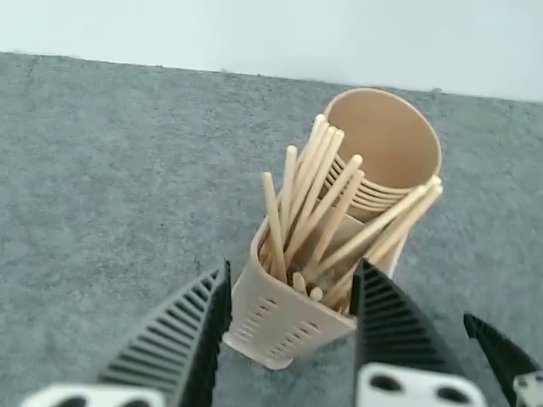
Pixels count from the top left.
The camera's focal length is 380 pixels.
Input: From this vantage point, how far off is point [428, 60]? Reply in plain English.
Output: The depth is 46.7 cm.
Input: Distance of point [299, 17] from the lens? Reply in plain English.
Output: The camera is 41.8 cm from point [299, 17].
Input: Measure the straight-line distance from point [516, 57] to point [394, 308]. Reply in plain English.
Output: 50.4 cm
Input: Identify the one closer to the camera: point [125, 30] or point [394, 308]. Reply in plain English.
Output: Pretty sure it's point [394, 308].
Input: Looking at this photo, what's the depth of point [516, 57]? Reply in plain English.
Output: I'd estimate 47.1 cm.
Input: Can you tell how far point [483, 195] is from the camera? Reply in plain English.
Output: That's 42.5 cm.
